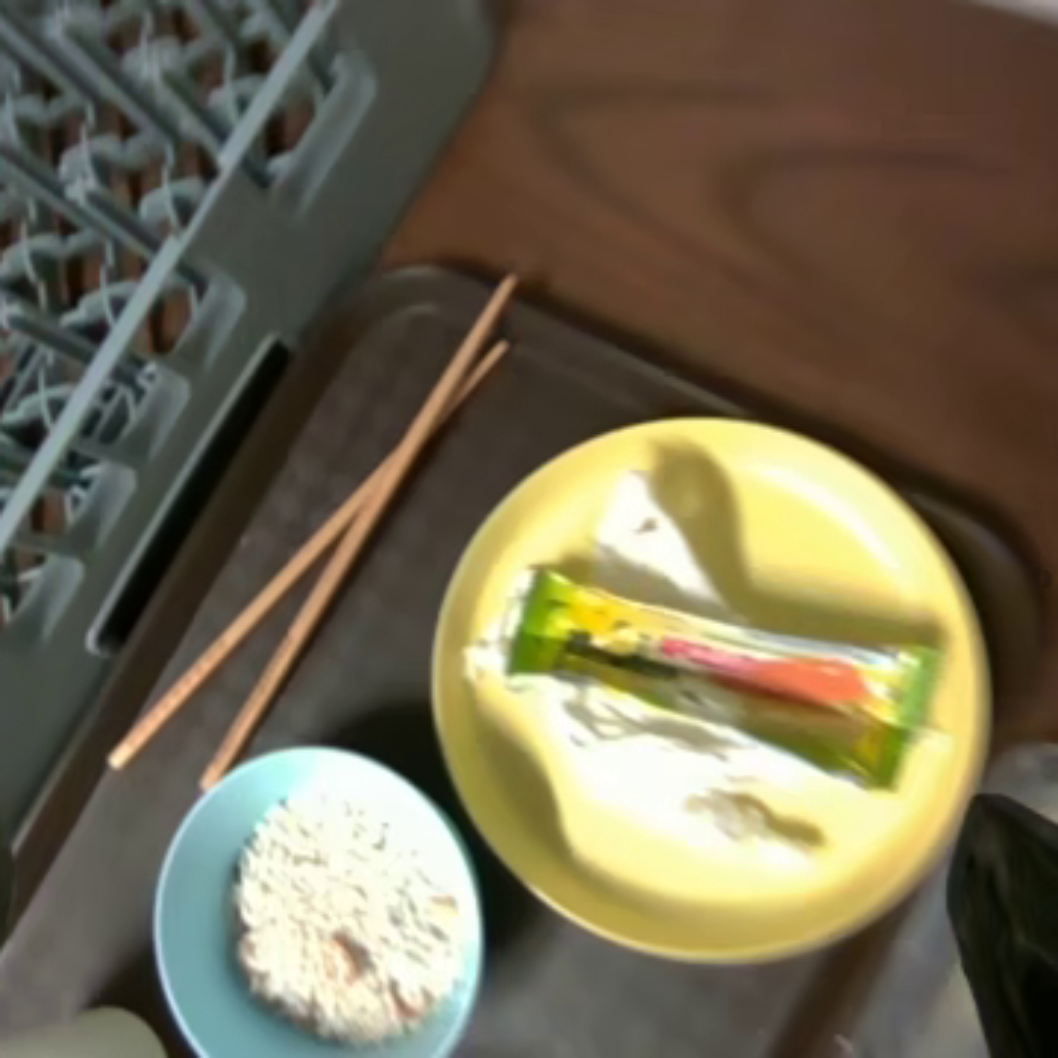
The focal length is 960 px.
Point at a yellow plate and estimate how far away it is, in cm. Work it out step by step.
Location: (824, 562)
Edges: (433, 690), (985, 690)
Span in the image = 985 - 433 = 552 px
True span ≈ 18.5 cm
Distance from the camera = focal length · true span / span in the image = 960 · 18.5 / 552 = 32.2 cm
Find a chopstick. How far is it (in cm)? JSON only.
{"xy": [389, 480], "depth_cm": 37.5}
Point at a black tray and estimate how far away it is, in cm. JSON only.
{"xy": [583, 997], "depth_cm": 33.9}
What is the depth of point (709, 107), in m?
0.383
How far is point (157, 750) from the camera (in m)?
0.396
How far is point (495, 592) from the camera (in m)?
0.359
